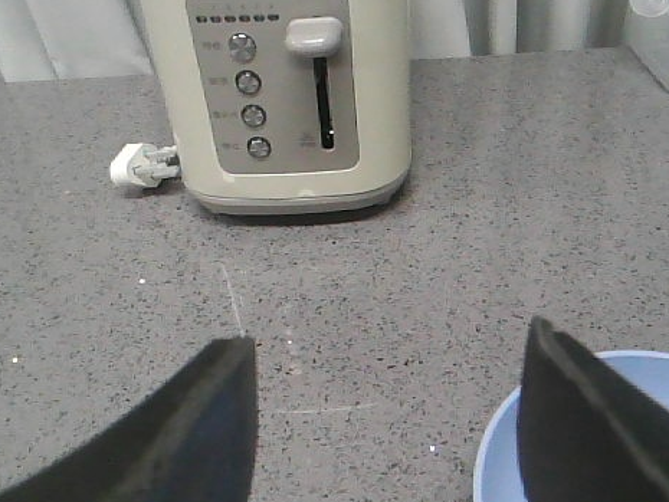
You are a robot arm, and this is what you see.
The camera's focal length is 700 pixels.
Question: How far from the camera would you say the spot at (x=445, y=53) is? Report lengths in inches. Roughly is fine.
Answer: ~26in

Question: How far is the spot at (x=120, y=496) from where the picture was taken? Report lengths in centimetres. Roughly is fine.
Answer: ~7cm

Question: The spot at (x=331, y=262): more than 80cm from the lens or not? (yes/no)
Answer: no

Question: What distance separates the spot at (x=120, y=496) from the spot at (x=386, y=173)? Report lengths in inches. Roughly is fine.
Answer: ~15in

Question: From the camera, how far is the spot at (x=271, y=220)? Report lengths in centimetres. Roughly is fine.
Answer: ~47cm

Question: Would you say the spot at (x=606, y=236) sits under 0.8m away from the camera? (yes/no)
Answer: yes

